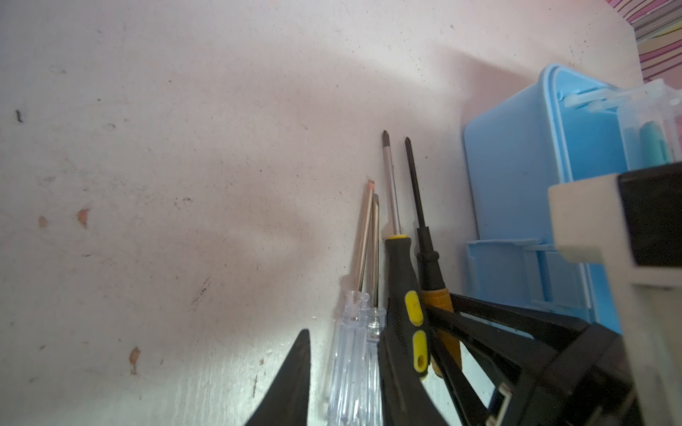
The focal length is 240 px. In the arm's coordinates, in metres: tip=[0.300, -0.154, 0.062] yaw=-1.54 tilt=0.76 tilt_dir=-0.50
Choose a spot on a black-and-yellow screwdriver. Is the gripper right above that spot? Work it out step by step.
Black-and-yellow screwdriver: pixel (406, 321)
Where the gripper would land: (301, 316)
Gap right in the image ≈ 0.060 m
Gap up in the image ≈ -0.005 m
Image right, in the arm's axes = (cos(yaw), sin(yaw)) = (cos(-1.54), sin(-1.54)) = (0.031, -1.000)
Image up, in the arm's axes = (-sin(yaw), cos(yaw)) = (1.000, 0.031)
Move = gap right * image right + gap up * image up = 0.060 * (0.031, -1.000) + (-0.005) * (1.000, 0.031) = (-0.003, -0.060) m
New position = tip + move = (0.300, -0.154) + (-0.003, -0.060) = (0.297, -0.214) m
Length of the move = sqrt((-0.003)^2 + (-0.060)^2) = 0.060 m
Lined up (within 0.02 m)? 0.060 >= 0.02, so no
